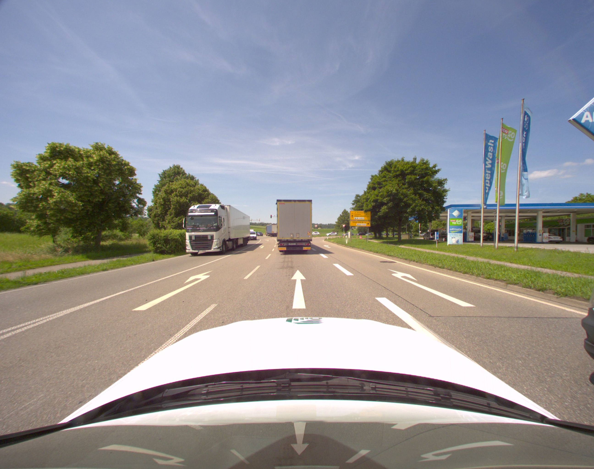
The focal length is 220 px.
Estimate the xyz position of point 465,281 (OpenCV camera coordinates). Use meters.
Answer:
(5.09, 1.47, 6.90)

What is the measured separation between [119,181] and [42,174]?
6.10 metres

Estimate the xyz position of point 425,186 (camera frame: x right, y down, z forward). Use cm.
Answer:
(1504, -555, 2681)

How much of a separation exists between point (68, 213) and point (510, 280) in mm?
22980

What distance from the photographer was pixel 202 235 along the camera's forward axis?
16.5m

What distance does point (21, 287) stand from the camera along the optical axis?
705 centimetres

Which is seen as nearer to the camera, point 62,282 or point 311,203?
point 62,282

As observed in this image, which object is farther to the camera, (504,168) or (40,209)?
(504,168)

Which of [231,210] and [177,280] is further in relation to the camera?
[231,210]

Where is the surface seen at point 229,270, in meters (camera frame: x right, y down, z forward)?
(-3.04, 1.55, 9.38)

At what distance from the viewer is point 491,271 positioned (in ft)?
22.6

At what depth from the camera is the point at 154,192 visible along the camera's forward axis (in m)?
42.4

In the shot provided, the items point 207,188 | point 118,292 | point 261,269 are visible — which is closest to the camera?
point 118,292

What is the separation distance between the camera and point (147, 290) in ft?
20.4

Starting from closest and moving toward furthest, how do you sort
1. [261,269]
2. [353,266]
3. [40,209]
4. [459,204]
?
[261,269] < [353,266] < [40,209] < [459,204]

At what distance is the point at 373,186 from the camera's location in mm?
30906

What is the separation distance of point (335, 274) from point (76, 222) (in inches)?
779

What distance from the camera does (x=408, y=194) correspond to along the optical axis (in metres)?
26.5

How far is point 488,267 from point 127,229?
26789 mm

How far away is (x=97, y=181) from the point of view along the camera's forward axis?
16.8m

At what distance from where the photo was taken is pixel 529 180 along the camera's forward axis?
1484 cm

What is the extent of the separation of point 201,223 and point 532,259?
67.0ft

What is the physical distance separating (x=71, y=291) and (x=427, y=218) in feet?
106
